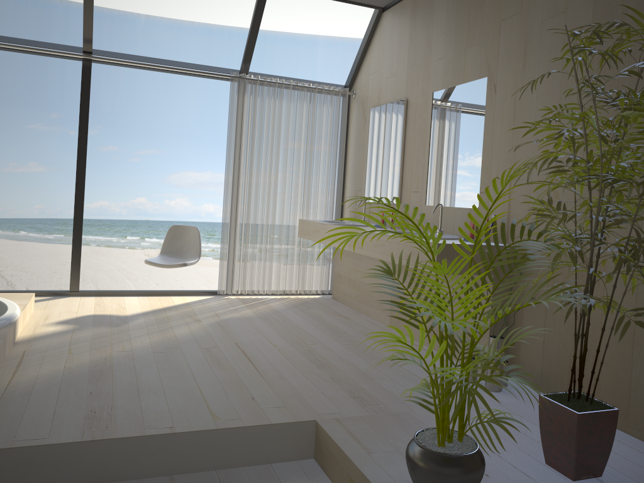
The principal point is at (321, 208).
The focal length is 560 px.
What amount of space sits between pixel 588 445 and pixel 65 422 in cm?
204

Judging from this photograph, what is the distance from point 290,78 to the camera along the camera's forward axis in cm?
551

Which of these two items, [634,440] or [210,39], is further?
[210,39]

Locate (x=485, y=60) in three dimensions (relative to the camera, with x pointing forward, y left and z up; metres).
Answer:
(3.66, -1.08, 0.97)

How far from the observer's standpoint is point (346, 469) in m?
2.15

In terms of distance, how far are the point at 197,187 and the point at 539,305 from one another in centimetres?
1297

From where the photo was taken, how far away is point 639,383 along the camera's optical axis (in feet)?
8.20

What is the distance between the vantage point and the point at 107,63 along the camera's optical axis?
4.90 m

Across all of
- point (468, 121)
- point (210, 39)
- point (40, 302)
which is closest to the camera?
point (468, 121)

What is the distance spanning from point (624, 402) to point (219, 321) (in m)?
2.76

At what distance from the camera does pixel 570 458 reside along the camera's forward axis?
2056 millimetres

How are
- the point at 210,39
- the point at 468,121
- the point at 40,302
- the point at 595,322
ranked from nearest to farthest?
the point at 595,322 < the point at 468,121 < the point at 40,302 < the point at 210,39

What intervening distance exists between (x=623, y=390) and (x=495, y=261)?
0.95 meters

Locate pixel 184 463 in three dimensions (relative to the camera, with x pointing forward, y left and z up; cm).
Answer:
(227, 56, -104)

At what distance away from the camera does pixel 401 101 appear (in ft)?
15.2

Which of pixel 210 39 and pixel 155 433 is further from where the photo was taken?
pixel 210 39

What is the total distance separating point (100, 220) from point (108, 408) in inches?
510

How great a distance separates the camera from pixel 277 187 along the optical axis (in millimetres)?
5335

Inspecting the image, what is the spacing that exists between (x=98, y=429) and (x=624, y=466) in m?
2.10

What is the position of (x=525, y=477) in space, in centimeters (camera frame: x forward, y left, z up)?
(206, -75, -100)

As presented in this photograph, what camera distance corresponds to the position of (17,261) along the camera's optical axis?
13630 millimetres

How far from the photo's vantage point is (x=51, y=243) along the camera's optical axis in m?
14.0
